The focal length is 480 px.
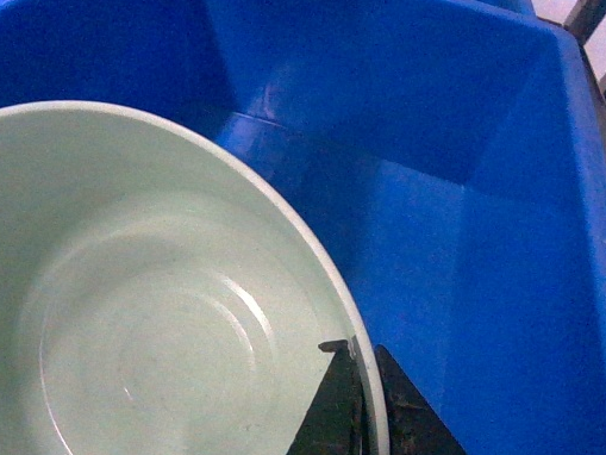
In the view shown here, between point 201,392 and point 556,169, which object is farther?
point 556,169

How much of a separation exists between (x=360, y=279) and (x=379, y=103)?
0.576ft

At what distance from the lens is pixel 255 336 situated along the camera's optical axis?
0.120 metres

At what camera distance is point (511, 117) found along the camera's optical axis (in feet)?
1.352

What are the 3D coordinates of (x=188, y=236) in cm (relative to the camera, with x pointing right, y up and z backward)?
(-2.9, -0.2, -12.1)

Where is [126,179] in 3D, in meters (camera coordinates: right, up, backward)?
(-0.040, 0.011, -0.111)

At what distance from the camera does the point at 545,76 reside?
0.360m

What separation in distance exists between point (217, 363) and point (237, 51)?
0.403 metres

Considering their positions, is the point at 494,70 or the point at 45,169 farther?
the point at 494,70

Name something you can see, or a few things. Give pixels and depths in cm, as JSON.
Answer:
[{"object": "bowl", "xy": [130, 335], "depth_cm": 12.8}]

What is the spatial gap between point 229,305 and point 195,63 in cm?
41.1

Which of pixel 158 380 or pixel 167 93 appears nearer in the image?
pixel 158 380

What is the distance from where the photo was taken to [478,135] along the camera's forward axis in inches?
17.59

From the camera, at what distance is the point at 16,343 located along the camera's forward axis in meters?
0.127

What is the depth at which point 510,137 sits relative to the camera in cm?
39.6

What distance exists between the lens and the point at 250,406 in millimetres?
118

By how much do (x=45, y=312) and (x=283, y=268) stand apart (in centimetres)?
6.8

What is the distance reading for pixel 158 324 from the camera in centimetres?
12.6
